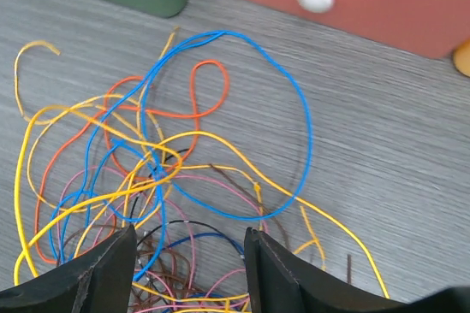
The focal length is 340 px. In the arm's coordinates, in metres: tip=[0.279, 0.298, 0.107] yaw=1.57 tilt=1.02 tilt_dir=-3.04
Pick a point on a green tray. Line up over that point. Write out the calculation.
Green tray: at (164, 8)
Where the gripper would land: (214, 241)
Error right in the image ~ -0.036 m
Error up in the image ~ 0.172 m
Image right, in the arm's axes = (cos(yaw), sin(yaw)) = (cos(1.57), sin(1.57)) = (0.001, 1.000)
Image up, in the arm's axes = (-sin(yaw), cos(yaw)) = (-1.000, 0.001)
Move = error right * image right + error up * image up = -0.036 * (0.001, 1.000) + 0.172 * (-1.000, 0.001) = (-0.172, -0.036) m
Goal = tip + move = (0.279, 0.298) + (-0.172, -0.036) = (0.107, 0.262) m
Distance to move = sqrt((-0.172)**2 + (-0.036)**2) = 0.176 m
Lined up already (within 0.02 m)? 0.176 >= 0.02, so no
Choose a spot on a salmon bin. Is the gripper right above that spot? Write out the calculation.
Salmon bin: at (423, 24)
Where the gripper would land: (214, 241)
Error right in the image ~ 0.129 m
Error up in the image ~ 0.128 m
Image right, in the arm's axes = (cos(yaw), sin(yaw)) = (cos(1.57), sin(1.57)) = (0.001, 1.000)
Image up, in the arm's axes = (-sin(yaw), cos(yaw)) = (-1.000, 0.001)
Move = error right * image right + error up * image up = 0.129 * (0.001, 1.000) + 0.128 * (-1.000, 0.001) = (-0.128, 0.129) m
Goal = tip + move = (0.279, 0.298) + (-0.128, 0.129) = (0.151, 0.427) m
Distance to move = sqrt((-0.128)**2 + 0.129**2) = 0.182 m
Lined up (within 0.02 m)? 0.182 >= 0.02, so no
